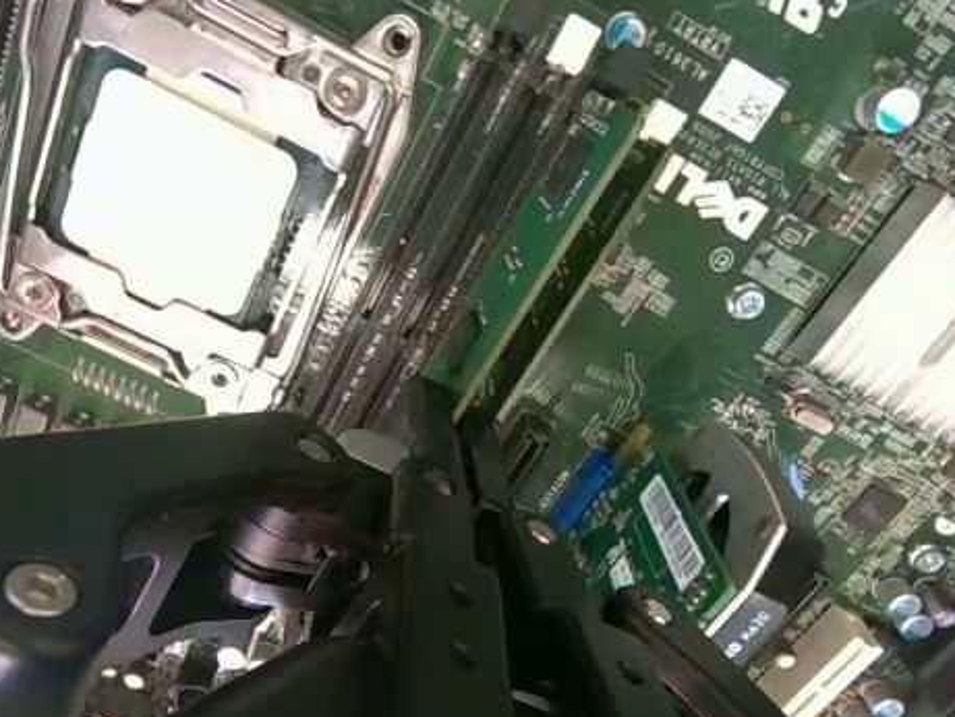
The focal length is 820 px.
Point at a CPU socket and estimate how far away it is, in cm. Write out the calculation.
Position in the image: (206, 146)
Opposite edges: (6, 160), (366, 223)
Span in the image = √((366 - 6)² + (223 - 160)²) = 365 px
Actual span ≈ 7.8 cm
Depth = focal length · actual span / span in the image = 820 · 7.8 / 365 = 17.5 cm
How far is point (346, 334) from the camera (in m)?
0.190
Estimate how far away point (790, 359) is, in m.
0.187
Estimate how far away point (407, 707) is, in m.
0.075
